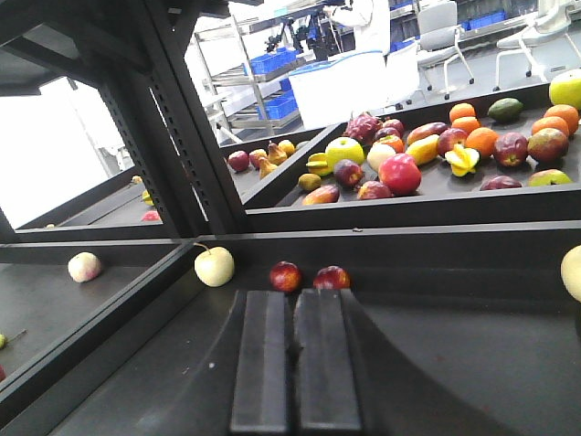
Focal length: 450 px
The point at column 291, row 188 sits 1.352m from the camera.
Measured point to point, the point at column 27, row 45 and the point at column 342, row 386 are 0.974m apart.
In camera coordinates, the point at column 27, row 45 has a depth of 0.840m.
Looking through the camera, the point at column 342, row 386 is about 0.081m away.
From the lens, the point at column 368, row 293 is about 0.766m away.
